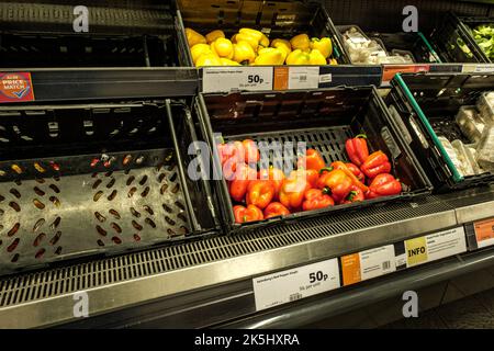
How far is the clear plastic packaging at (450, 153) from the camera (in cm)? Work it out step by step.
Edges: (440, 136), (464, 175)
Actual span ≈ 23.6 cm
Apparent span = √((464 − 440)² + (175 − 136)²) = 46 px
Focal length ≈ 370 px
Distance from the camera = focal length × actual span / apparent span = 370 × 23.6 / 46 = 189.8 cm
